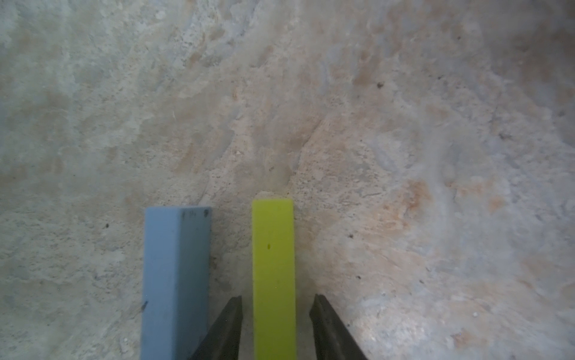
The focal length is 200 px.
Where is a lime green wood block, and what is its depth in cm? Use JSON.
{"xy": [273, 265], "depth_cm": 7.0}
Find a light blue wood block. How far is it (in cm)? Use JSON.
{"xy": [174, 280], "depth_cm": 7.5}
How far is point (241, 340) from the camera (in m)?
0.100
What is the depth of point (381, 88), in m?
0.098
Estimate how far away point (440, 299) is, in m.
0.092
